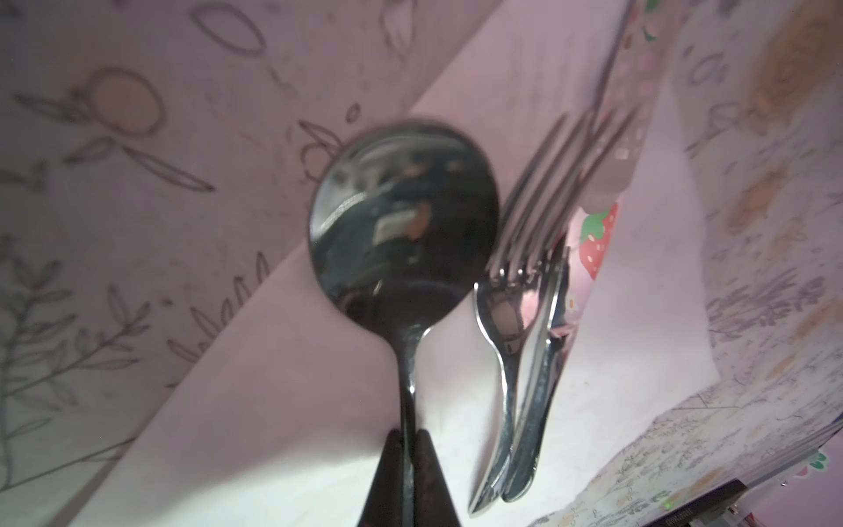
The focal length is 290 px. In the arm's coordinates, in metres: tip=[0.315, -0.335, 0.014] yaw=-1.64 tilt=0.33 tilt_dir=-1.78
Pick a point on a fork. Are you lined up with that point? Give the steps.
Fork: at (506, 310)
Where the gripper would land: (405, 441)
Gap right in the picture ≈ 0.028 m
Gap up in the picture ≈ 0.044 m
Picture right, in the arm's axes = (cos(yaw), sin(yaw)) = (cos(-1.64), sin(-1.64)) = (-0.069, -0.998)
Picture up, in the arm's axes = (-sin(yaw), cos(yaw)) = (0.998, -0.069)
Move = gap right × picture right + gap up × picture up = 0.028 × (-0.069, -0.998) + 0.044 × (0.998, -0.069) = (0.042, -0.031) m
Goal = tip + move = (0.315, -0.335) + (0.042, -0.031) = (0.357, -0.366) m
Distance to move = √(0.042² + (-0.031)²) = 0.052 m
Lined up (within 0.02 m)? 0.052 ≥ 0.02, so no
